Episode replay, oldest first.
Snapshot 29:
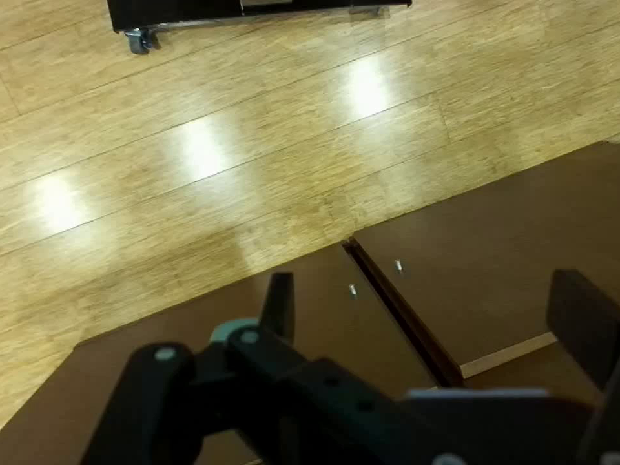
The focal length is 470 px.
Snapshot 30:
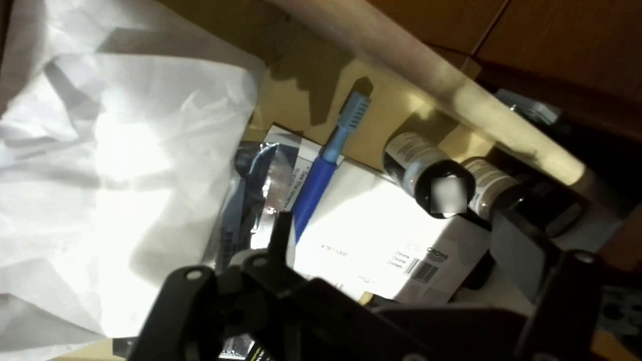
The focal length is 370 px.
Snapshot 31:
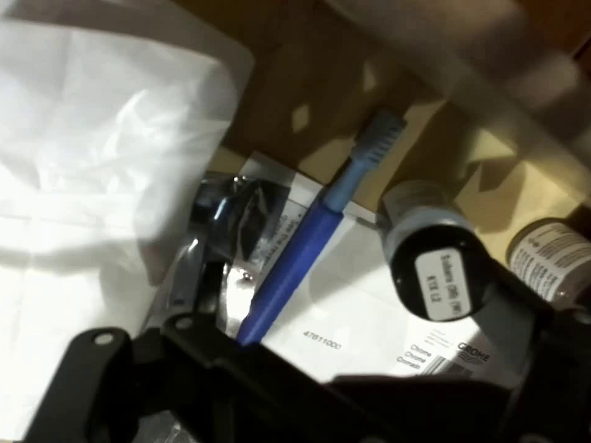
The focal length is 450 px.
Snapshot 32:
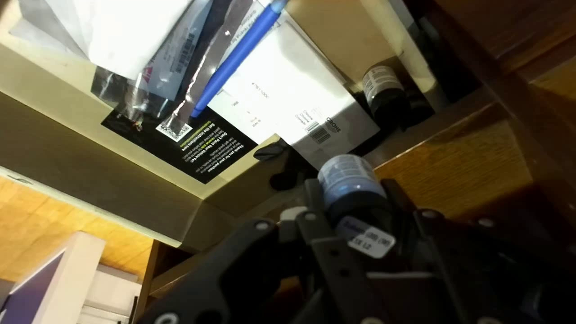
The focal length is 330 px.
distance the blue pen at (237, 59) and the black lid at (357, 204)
About 0.184 metres.

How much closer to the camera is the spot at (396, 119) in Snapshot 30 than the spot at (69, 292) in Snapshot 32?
1.871 metres.

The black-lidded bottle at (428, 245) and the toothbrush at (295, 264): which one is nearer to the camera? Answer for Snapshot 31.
The black-lidded bottle.

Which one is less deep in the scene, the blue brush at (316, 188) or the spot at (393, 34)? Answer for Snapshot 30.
The spot at (393, 34).

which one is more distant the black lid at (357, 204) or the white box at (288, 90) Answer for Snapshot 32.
The white box.

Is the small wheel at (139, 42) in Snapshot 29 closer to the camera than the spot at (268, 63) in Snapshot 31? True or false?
False.

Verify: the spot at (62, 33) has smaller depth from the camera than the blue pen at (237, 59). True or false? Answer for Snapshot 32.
True.

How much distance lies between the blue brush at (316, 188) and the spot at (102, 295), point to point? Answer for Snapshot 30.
About 0.113 metres.

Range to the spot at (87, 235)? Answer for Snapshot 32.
About 2.286 metres.

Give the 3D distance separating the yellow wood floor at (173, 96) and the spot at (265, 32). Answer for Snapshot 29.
About 0.114 metres.

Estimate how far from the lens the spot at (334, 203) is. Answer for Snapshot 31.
About 0.166 metres.

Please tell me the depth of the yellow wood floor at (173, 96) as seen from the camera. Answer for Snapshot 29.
About 0.491 metres.

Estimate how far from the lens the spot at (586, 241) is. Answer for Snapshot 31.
About 0.198 metres.

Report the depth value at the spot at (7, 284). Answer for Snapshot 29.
About 0.518 metres.

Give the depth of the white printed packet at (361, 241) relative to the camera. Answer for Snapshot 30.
About 0.246 metres.

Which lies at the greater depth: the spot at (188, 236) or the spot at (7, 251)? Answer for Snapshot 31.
The spot at (188, 236).

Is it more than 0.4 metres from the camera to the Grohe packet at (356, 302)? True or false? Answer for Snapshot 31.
False.

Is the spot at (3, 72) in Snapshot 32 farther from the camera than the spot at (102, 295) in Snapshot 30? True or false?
True.

